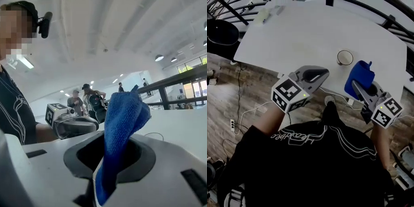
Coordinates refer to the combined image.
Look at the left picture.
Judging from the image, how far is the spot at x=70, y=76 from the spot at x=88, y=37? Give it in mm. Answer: Taking depth into account, the spot at x=70, y=76 and the spot at x=88, y=37 are 2037 mm apart.
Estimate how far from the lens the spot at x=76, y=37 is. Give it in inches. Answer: In this image, the depth of the spot at x=76, y=37 is roughly 78.9 in.
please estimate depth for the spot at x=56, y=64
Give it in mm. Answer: The range from the camera to the spot at x=56, y=64 is 2880 mm.
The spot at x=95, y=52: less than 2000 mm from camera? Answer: No
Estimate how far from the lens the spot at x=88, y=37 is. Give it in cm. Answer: The spot at x=88, y=37 appears at a camera distance of 218.0 cm.
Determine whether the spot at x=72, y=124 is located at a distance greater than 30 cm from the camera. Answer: No
